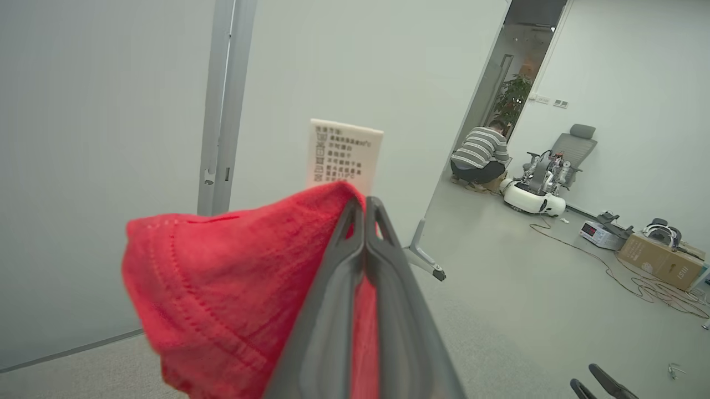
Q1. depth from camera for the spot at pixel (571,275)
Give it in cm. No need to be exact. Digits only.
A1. 171

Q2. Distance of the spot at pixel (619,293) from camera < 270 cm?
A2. Yes.

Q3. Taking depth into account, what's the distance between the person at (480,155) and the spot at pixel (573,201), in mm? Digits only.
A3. 1329

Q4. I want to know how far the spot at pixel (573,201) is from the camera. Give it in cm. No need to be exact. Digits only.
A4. 298

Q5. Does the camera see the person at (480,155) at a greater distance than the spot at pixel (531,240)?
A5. Yes.

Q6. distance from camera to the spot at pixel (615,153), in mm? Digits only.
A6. 2687

